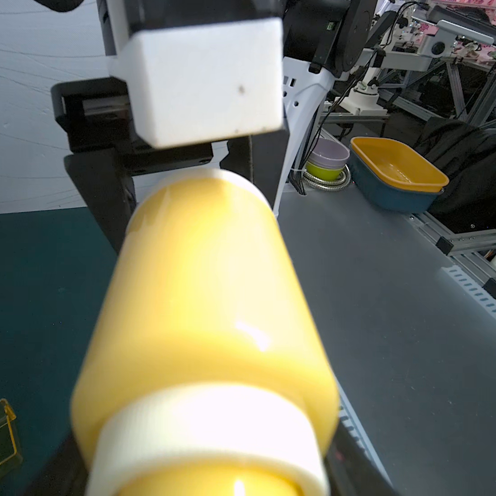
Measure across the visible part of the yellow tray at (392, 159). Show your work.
True size ≈ 23.6 cm
Edge pixels: (361, 137), (433, 192)
Size in pixels = sqrt((433 - 361)^2 + (192 - 137)^2) = 91 px
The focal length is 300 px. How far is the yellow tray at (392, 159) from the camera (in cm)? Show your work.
Distance from the camera = focal length * true size / size in pixels = 300 * 23.6 / 91 = 77.8 cm
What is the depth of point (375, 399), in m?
0.397
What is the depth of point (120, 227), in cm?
14.0
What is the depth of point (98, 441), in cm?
6.1
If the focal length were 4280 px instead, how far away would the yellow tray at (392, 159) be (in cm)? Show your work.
Distance from the camera = focal length * true size / size in pixels = 4280 * 23.6 / 91 = 1110.0 cm
